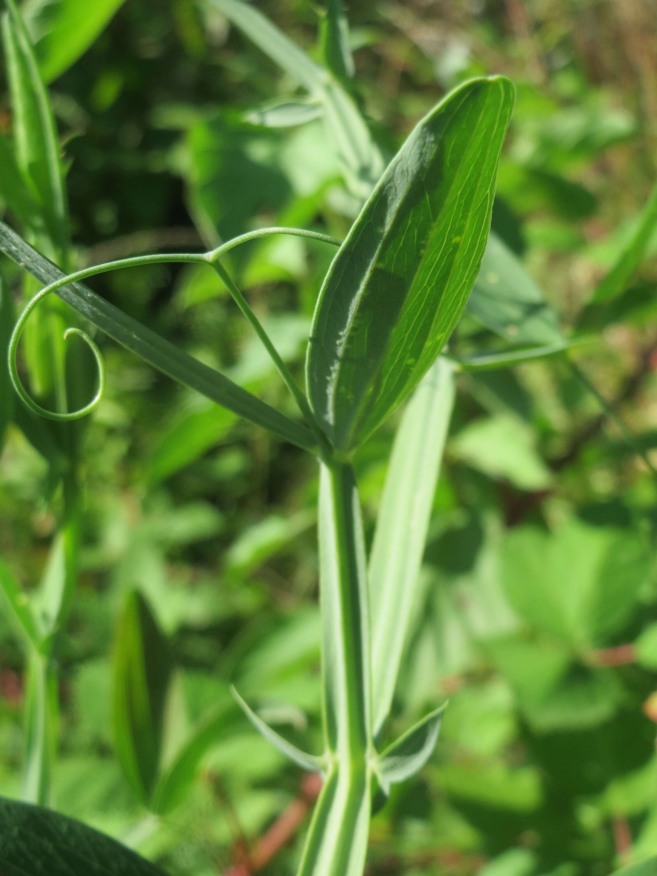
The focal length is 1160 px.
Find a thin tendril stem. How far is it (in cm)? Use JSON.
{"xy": [166, 260], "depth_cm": 17.9}
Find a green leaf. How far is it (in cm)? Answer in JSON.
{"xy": [405, 529], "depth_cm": 21.5}
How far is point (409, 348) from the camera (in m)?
0.187
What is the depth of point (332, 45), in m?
0.250
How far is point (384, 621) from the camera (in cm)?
20.4
